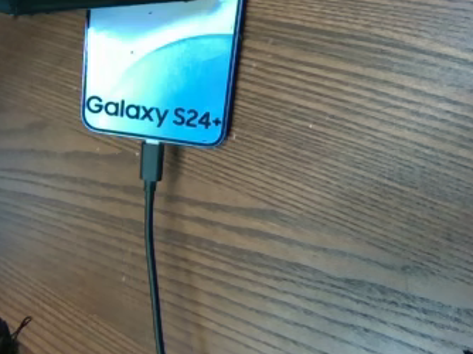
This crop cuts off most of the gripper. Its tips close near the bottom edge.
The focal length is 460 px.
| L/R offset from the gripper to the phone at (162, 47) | 48 mm left. |
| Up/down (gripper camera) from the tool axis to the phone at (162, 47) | Up. |
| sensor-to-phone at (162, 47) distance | 237 mm. |
